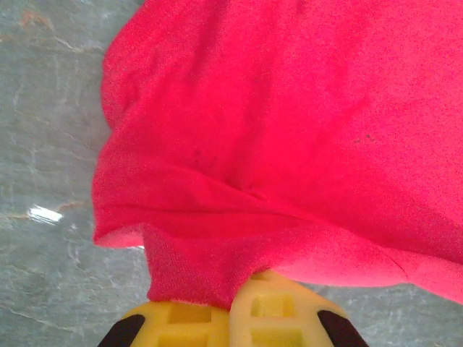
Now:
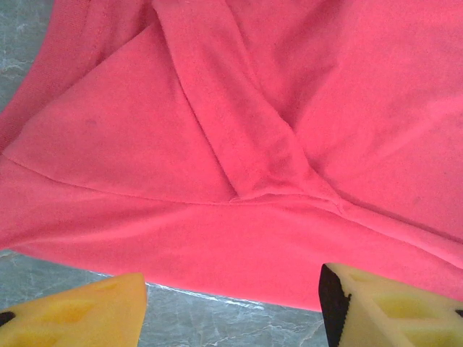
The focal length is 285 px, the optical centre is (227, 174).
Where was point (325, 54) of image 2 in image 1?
[346, 55]
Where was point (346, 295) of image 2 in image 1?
on the gripper
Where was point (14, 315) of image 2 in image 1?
on the gripper
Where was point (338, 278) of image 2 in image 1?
on the gripper
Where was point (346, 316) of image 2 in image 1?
on the gripper
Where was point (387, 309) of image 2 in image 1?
on the gripper
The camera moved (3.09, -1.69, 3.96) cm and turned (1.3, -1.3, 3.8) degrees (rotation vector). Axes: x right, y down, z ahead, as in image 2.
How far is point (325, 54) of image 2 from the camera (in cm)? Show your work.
Same point in image 1: (346, 55)
Lens distortion: small
With the camera's turn undone = (346, 55) rotated by (-1.3, 1.3, -3.8) degrees = (345, 54)
Shift in x = 345 - 325 = 20 px
Pixels from centre = 345 - 227 = 118 px
Depth = (focal length * move right - pixels from centre * move ahead) / shift = (285 * 3.09 - 118 * 3.96) / 20 = (880.65 - 467.28) / 20 = 413.37 / 20 = 20.7 cm
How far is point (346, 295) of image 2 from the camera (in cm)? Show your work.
Same point in image 1: it moves with the camera, so can't triangulate
Estimated depth ~ 7.3 cm
